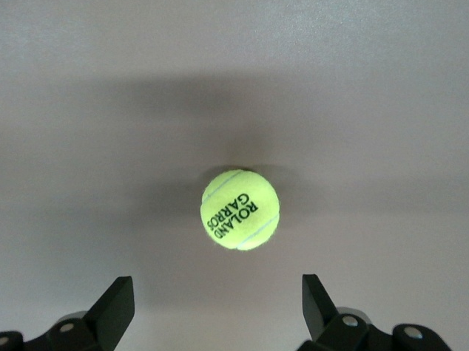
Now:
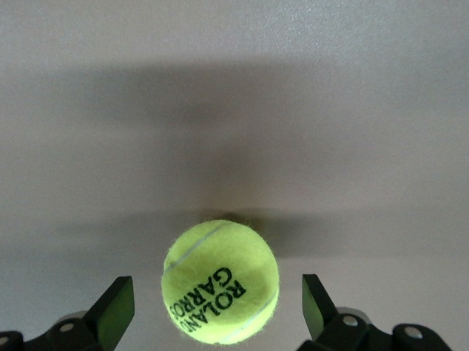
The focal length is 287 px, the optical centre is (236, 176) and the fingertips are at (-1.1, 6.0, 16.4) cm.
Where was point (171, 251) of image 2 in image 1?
[207, 188]
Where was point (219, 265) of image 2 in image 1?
[240, 192]
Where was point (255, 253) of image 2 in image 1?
[264, 188]
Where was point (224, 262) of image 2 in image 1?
[243, 191]
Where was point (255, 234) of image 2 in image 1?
[264, 178]
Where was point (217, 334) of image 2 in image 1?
[239, 237]
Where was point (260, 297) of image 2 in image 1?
[267, 214]
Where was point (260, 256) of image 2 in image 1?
[267, 190]
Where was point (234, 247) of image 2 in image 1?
[250, 183]
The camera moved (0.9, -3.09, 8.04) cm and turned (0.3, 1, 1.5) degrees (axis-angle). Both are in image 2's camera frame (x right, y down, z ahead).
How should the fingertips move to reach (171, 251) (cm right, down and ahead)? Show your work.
In image 1: (207, 188)
Lens distortion: small
Corrected for the turn = (207, 188) rotated by (-0.3, -1, -1.5) degrees = (202, 190)
Shift in y = 190 - 251 = -61 px
Pixels from centre = 190 - 176 = 14 px
Depth = (focal length · move down - pixels from centre · move ahead) / shift = (287 · (-3.09) - 14 · 8.04) / (-61) = (-886.83 - 112.56) / (-61) = -999.39 / (-61) = 16.4 cm
Right of the camera = (x - centre x) · depth / focal length = (171 - 236) · 16.4 / 287 = -3.7 cm
Down from the camera = (y - centre y) · depth / focal length = (251 - 176) · 16.4 / 287 = 4.3 cm
From the fingertips = (right, down, depth) - fingertips = (-3.7, 4.3, 16.4) - (-1.1, 6.0, 16.4) = (-2.6, -1.7, 0.0) cm
Between the fingers? maybe
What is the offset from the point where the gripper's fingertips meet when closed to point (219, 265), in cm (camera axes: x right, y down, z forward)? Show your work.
In image 1: (240, 192)
Lens distortion: small
Corrected for the turn = (240, 192) rotated by (-0.3, -1, -1.5) degrees = (235, 193)
Shift in y = 193 - 265 = -72 px
Pixels from centre = 193 - 176 = 17 px
Depth = (focal length · move down - pixels from centre · move ahead) / shift = (287 · (-3.09) - 17 · 8.04) / (-72) = (-886.83 - 136.68) / (-72) = -1023.51 / (-72) = 14.2 cm
Right of the camera = (x - centre x) · depth / focal length = (219 - 236) · 14.2 / 287 = -0.8 cm
Down from the camera = (y - centre y) · depth / focal length = (265 - 176) · 14.2 / 287 = 4.4 cm
From the fingertips = (right, down, depth) - fingertips = (-0.8, 4.4, 14.2) - (-1.1, 6.0, 16.4) = (0.3, -1.6, -2.2) cm
Between the fingers? maybe
